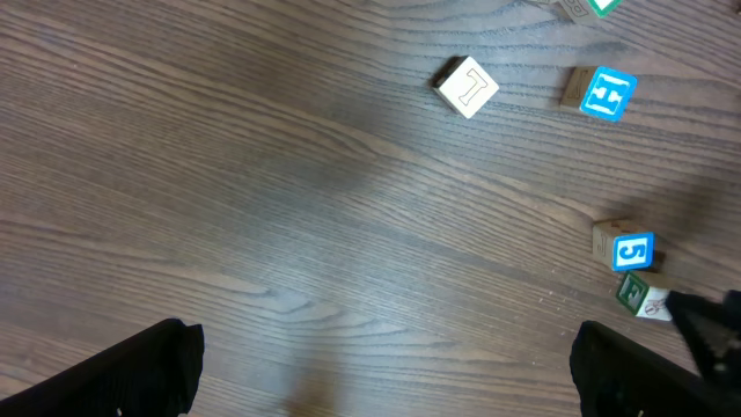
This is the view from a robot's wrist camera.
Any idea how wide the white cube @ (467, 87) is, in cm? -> Approx. 3 centimetres.
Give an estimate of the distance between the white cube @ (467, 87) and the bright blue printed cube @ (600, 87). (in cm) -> Approx. 9 centimetres.
